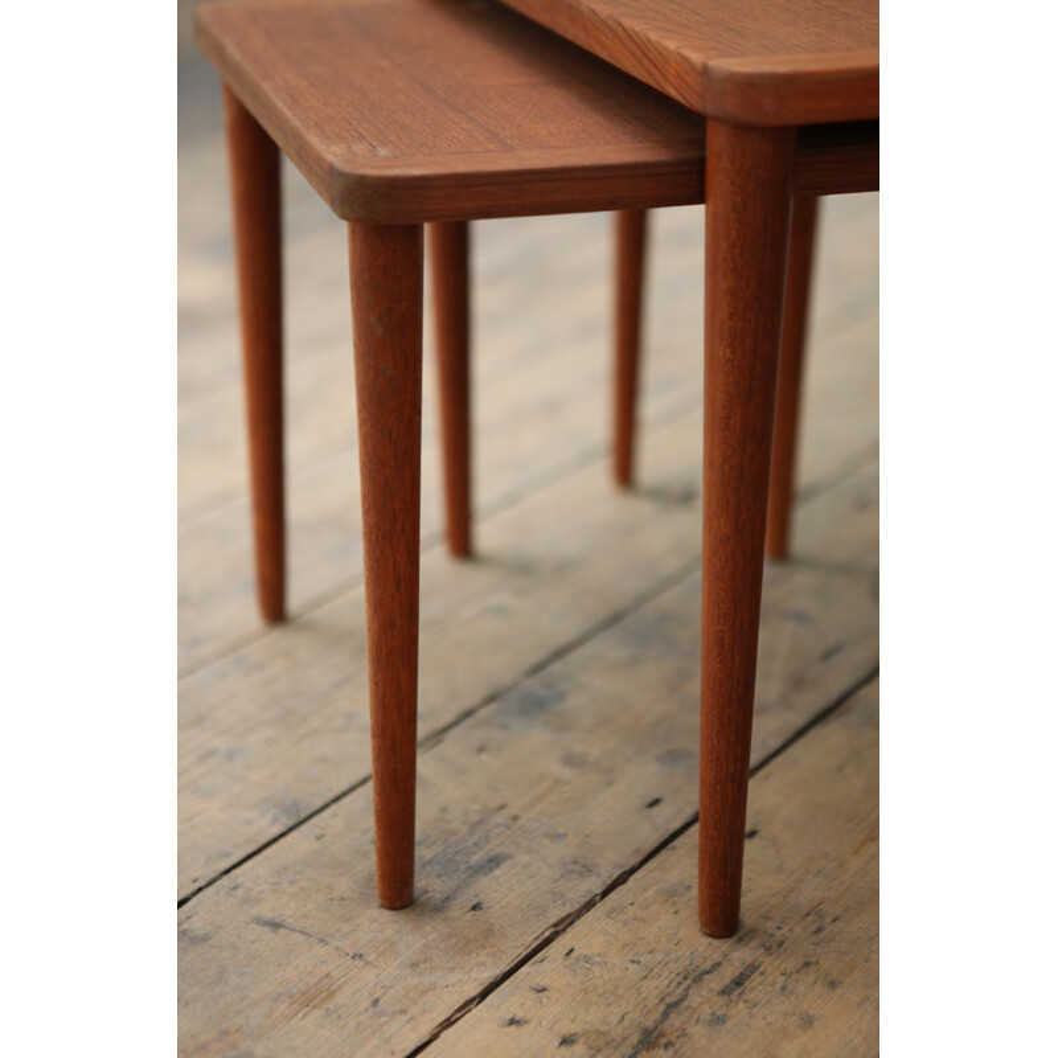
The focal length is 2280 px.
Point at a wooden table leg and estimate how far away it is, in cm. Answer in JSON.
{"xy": [738, 478], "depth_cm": 114.3}
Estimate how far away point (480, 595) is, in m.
1.620
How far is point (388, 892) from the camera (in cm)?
125.8
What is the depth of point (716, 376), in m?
1.132
